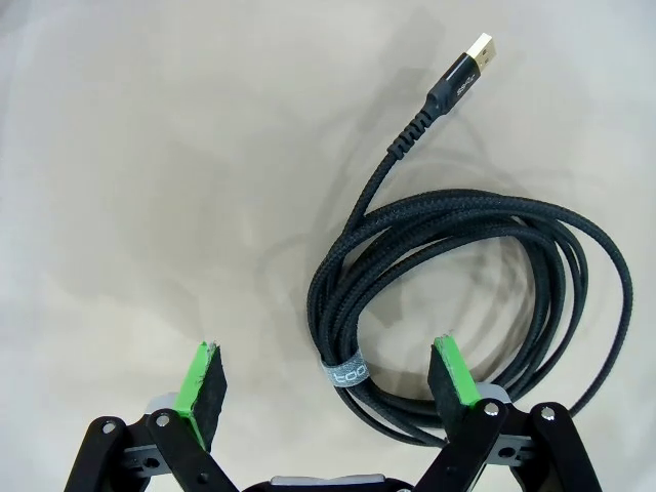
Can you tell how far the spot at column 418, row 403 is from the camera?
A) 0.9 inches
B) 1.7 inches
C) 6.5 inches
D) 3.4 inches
C) 6.5 inches
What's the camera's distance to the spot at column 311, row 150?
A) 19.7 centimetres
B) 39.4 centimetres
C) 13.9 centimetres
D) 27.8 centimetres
C) 13.9 centimetres
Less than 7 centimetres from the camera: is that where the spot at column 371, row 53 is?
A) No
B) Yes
A) No
